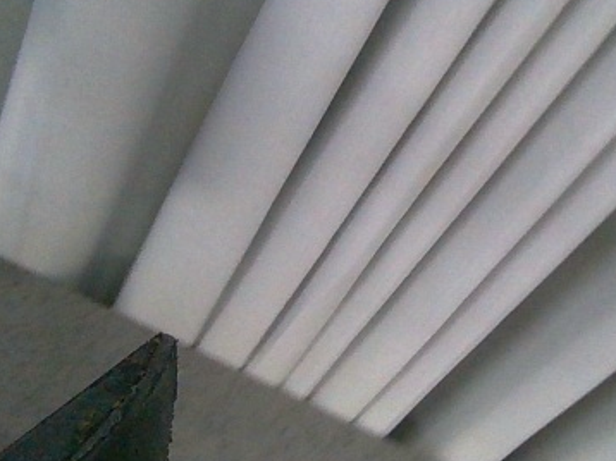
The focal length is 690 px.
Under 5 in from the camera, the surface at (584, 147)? nope
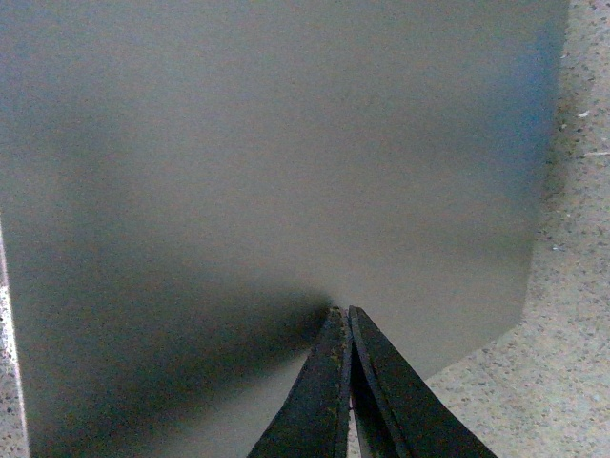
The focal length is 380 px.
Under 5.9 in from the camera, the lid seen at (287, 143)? yep
